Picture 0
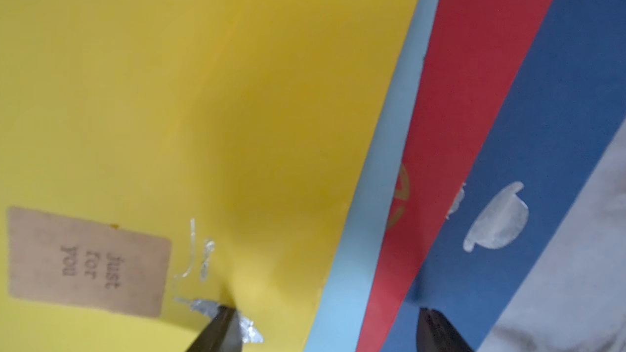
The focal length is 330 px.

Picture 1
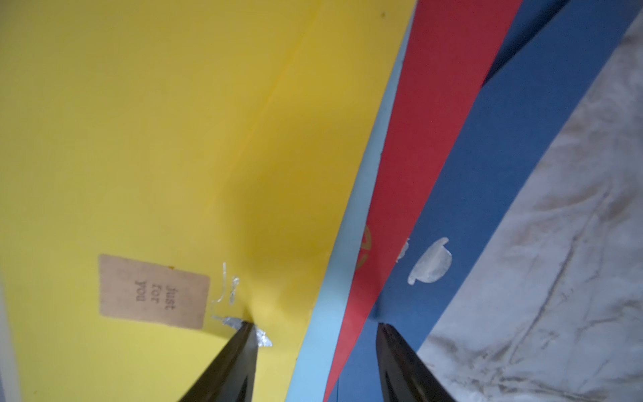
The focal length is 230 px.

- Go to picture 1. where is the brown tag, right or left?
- left
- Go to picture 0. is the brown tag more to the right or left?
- left
